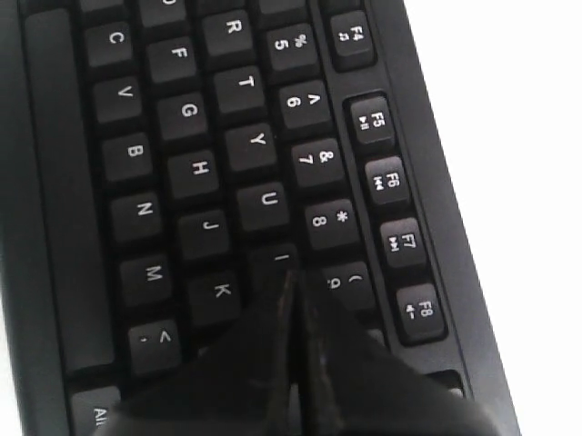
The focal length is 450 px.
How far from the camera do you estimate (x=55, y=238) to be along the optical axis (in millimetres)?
139

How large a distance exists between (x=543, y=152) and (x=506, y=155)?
0.01 m

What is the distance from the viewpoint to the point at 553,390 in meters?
0.14

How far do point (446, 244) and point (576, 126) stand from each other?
2.62 inches

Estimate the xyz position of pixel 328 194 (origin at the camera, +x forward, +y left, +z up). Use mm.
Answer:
(136, -12, 2)

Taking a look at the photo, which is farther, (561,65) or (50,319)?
(561,65)

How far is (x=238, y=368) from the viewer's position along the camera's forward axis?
0.07 metres

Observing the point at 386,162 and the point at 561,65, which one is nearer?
the point at 386,162

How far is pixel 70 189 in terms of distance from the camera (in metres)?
0.14

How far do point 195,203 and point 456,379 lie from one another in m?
0.09

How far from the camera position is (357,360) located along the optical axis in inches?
2.84

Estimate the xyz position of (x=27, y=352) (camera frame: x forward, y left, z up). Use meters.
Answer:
(0.136, 0.079, -0.046)

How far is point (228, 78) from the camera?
0.14 m

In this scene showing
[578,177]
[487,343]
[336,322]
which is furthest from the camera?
[578,177]

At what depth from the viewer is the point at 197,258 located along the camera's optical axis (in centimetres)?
13.4

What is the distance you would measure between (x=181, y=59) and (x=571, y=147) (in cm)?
13.3

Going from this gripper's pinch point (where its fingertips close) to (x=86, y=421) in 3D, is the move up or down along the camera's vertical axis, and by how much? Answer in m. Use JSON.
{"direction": "down", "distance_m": 0.030}

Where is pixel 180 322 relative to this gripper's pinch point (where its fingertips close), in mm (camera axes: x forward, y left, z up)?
(12, 34, -2)

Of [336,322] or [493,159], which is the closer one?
[336,322]

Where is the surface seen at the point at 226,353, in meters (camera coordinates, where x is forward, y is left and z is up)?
(0.074, 0.010, -0.025)

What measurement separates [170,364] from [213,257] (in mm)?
33

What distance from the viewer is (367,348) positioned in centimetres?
7.7

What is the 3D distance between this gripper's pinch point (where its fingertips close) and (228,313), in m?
0.02

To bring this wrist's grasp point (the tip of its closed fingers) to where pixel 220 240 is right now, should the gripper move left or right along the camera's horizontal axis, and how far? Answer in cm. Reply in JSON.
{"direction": "left", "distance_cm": 2.3}

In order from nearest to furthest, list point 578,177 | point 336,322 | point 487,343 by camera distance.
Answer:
1. point 336,322
2. point 487,343
3. point 578,177

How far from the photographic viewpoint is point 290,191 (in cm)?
13.7
